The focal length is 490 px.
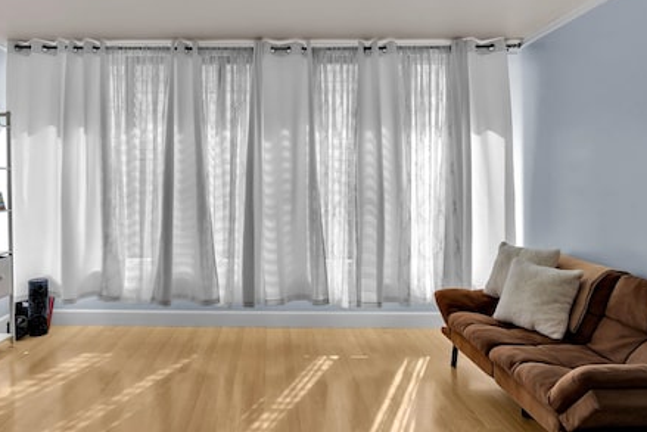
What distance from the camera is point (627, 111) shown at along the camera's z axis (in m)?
3.20

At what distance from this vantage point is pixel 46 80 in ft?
13.6

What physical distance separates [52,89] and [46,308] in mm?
1956

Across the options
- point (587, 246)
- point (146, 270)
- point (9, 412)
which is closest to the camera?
point (9, 412)

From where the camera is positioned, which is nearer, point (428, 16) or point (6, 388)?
point (6, 388)

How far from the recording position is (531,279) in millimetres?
3359

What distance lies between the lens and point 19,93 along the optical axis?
13.5ft

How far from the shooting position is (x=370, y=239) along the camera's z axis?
443cm

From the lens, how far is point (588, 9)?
3.53 meters

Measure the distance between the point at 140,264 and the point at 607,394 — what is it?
3.57 metres

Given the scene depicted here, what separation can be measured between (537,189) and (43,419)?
401cm

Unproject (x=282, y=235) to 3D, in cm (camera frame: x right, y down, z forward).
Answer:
(-38, 17, 438)

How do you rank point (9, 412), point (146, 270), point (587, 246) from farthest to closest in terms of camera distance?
point (146, 270) → point (587, 246) → point (9, 412)

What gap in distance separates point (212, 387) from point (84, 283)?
1807mm

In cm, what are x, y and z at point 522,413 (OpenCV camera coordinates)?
(115, 114, 305)

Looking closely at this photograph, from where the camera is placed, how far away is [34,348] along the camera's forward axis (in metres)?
3.89

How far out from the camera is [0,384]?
3236 millimetres

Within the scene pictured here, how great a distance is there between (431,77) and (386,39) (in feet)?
1.73

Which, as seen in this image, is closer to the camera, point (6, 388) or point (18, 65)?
point (6, 388)

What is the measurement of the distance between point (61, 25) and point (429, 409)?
3.92 metres

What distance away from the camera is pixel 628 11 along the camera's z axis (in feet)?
10.3

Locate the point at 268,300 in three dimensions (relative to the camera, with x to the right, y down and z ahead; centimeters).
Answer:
(-50, 75, 443)
